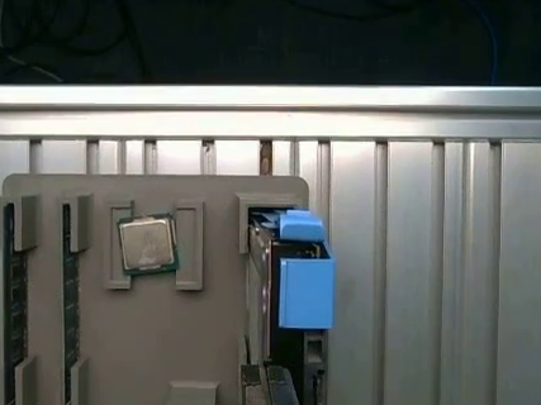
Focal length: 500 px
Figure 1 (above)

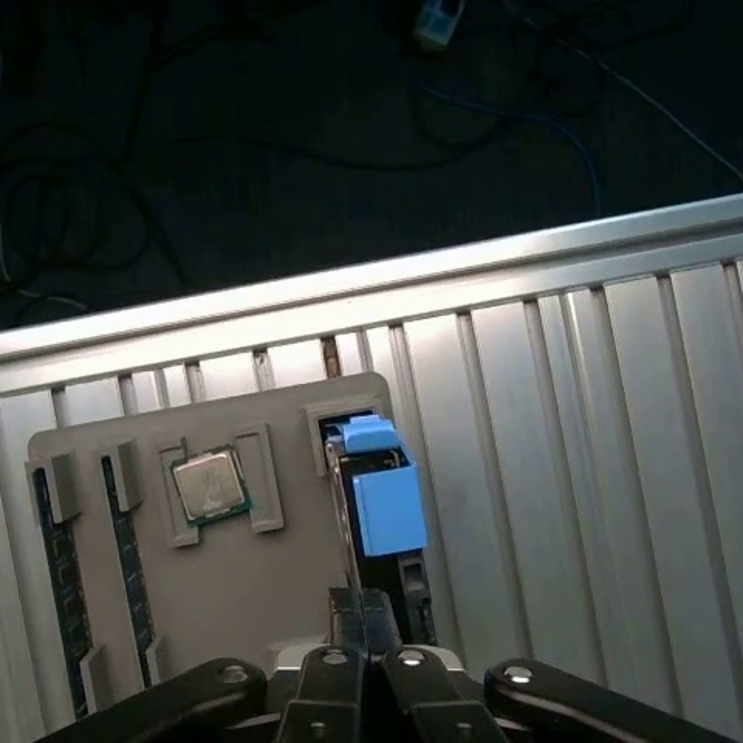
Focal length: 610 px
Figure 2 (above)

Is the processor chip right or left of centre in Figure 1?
left

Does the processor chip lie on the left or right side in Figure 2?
left

